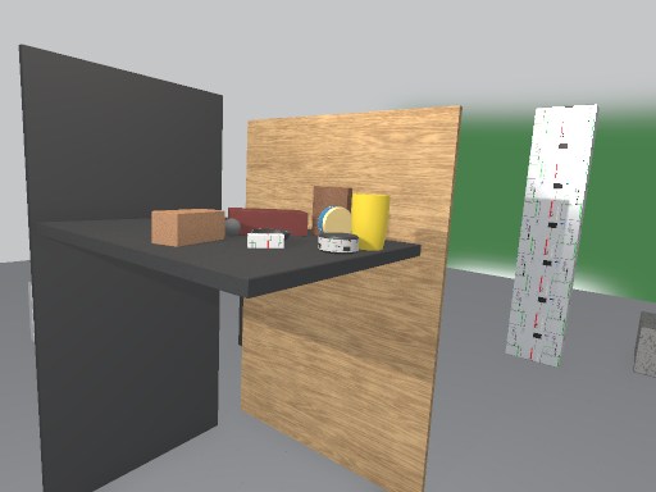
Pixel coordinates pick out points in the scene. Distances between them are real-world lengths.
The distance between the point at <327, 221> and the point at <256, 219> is 185 mm.
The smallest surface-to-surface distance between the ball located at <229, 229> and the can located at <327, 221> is 187 mm.
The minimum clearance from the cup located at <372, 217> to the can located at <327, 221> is 56 mm.
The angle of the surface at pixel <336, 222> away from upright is 0°.
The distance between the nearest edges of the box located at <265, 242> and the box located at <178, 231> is 97 mm.
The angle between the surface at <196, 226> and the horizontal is 90°.
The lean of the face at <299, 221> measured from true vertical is 0°.
